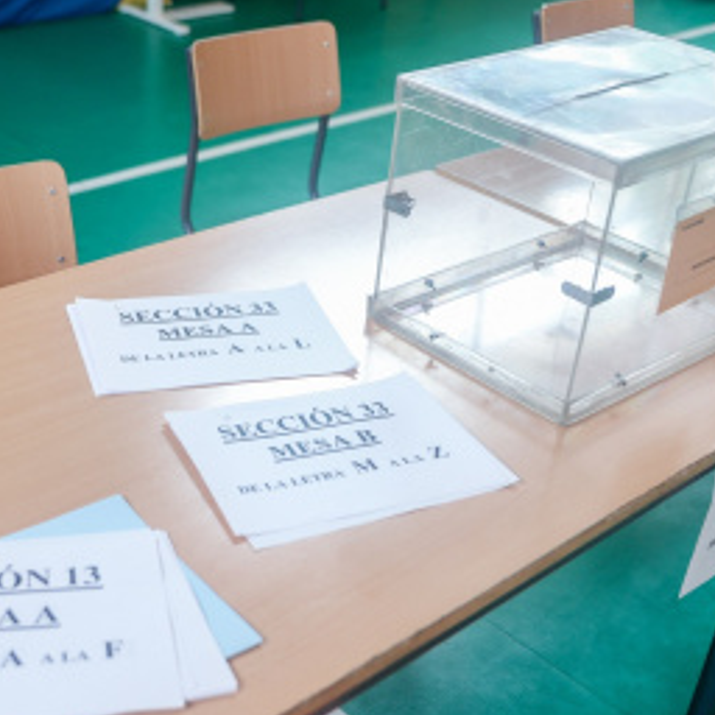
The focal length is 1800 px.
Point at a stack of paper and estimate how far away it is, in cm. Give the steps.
Pixel: (333, 459)
Edges: (194, 462), (504, 465)
Size in pixels = √((504 - 194)² + (465 - 462)²) = 310 px
Actual size ≈ 28.8 cm
Distance = focal length × actual size / size in pixels = 1800 × 28.8 / 310 = 167.2 cm
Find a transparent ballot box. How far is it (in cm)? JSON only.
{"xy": [593, 213], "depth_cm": 176.5}
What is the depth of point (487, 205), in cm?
199.3
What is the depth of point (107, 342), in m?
1.828
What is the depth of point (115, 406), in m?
1.740
